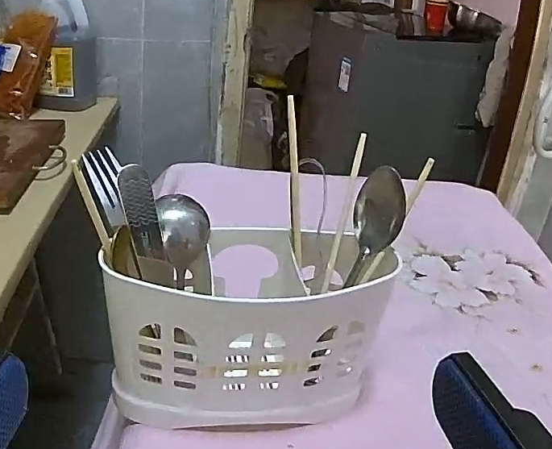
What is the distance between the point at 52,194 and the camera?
0.57 m

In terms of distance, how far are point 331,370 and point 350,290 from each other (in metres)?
0.07

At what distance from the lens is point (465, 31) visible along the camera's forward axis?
140.4 centimetres

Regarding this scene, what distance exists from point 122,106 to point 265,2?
4.301ft

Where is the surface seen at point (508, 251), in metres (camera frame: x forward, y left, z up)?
(0.590, -0.301, -0.036)

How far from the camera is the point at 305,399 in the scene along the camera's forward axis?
329 millimetres

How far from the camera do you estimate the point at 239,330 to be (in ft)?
0.92

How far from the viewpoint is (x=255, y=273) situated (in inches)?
13.92

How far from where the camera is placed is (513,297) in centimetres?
50.8

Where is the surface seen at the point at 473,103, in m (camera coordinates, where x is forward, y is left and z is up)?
(1.429, -0.620, 0.370)

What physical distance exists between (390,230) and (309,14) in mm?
1967

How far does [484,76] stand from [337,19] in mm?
508

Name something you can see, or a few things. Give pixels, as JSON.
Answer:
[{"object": "white caddy", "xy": [251, 299]}]

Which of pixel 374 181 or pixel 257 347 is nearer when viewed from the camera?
pixel 257 347

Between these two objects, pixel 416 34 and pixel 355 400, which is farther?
pixel 416 34

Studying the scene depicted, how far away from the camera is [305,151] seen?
1853 mm

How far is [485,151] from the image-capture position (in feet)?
4.98

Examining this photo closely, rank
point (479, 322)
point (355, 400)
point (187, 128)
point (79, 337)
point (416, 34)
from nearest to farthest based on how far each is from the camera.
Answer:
point (355, 400)
point (479, 322)
point (187, 128)
point (79, 337)
point (416, 34)
